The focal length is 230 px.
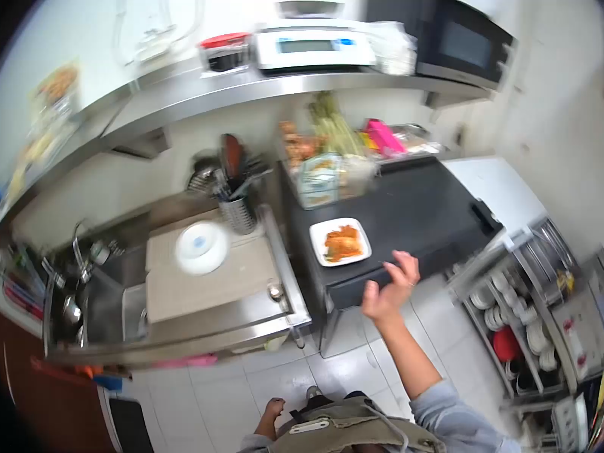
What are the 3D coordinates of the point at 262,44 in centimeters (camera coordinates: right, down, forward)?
(-8.7, -36.1, 35.1)

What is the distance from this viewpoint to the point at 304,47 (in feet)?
1.20

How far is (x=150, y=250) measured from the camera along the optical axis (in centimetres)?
77.3

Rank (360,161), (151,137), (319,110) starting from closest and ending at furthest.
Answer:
1. (360,161)
2. (319,110)
3. (151,137)

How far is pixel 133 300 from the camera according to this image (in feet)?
2.94

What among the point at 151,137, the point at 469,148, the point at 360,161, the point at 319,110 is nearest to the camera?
the point at 360,161

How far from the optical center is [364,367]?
121.1 centimetres

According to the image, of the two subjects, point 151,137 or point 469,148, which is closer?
point 151,137

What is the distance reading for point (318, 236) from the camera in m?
0.47

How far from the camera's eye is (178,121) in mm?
656

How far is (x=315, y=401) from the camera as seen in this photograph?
103.8cm

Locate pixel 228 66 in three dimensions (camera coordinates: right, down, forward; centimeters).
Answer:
(-17.5, -35.9, 41.2)

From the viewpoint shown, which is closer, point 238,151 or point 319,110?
point 319,110

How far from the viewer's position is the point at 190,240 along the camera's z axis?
0.77 m

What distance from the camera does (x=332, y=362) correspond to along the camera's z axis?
3.977ft

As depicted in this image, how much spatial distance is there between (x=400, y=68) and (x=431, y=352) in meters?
1.65

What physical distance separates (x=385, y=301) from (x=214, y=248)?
60.0 cm

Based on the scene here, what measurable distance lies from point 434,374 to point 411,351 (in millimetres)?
76

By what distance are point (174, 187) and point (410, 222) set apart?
86.9 cm

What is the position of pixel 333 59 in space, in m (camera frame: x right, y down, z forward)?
(0.058, -0.348, 0.387)

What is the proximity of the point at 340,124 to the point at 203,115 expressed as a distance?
0.49m

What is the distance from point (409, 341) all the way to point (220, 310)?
0.61m
